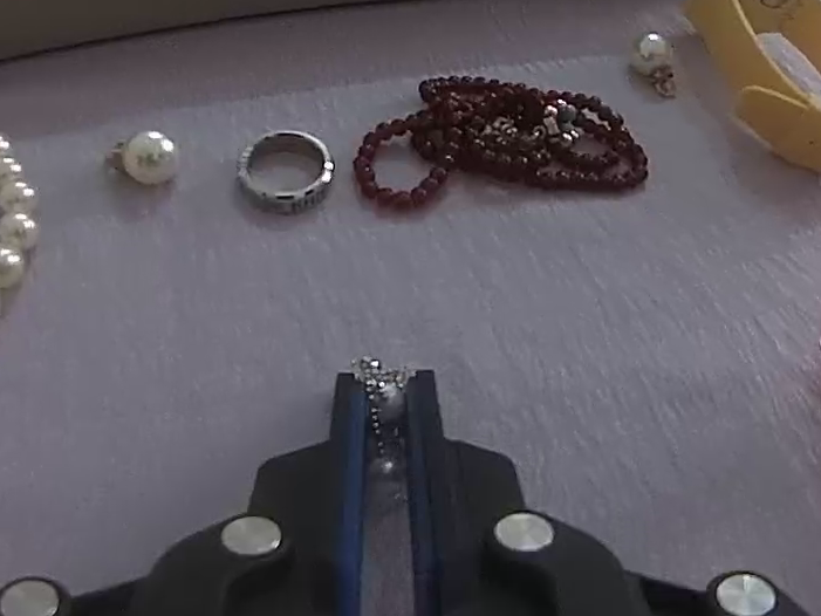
For an arm entering from the left edge of the camera's view, which of the pearl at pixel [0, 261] or the silver cuff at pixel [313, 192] is first in line?

The pearl

Would light from a torch held at the pearl have to travel right or left across the picture to reach the silver cuff?

Right

